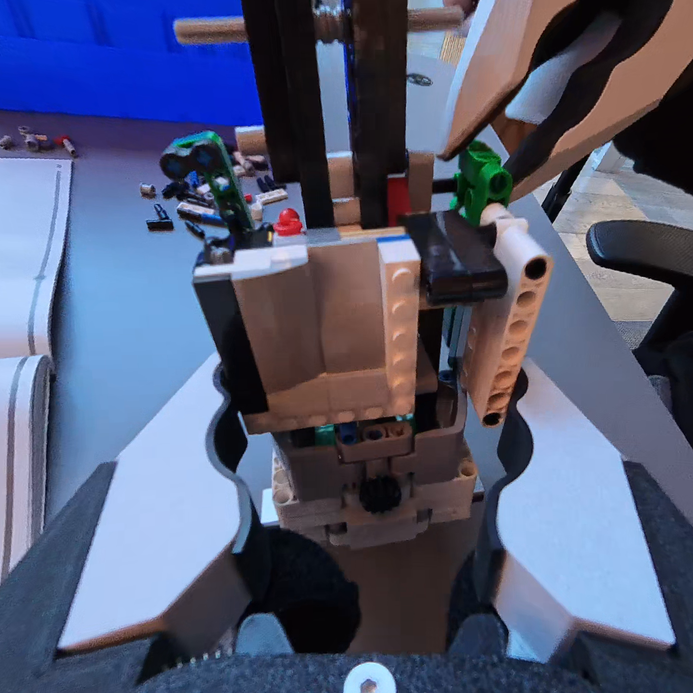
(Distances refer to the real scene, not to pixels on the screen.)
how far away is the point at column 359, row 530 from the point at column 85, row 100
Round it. 40cm
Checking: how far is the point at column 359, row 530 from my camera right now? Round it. 16cm
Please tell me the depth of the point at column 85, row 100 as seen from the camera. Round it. 37cm
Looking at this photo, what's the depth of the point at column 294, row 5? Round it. 9cm
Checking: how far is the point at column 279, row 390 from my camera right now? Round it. 11cm
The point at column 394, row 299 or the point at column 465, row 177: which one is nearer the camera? the point at column 394, row 299
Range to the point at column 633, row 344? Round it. 134cm
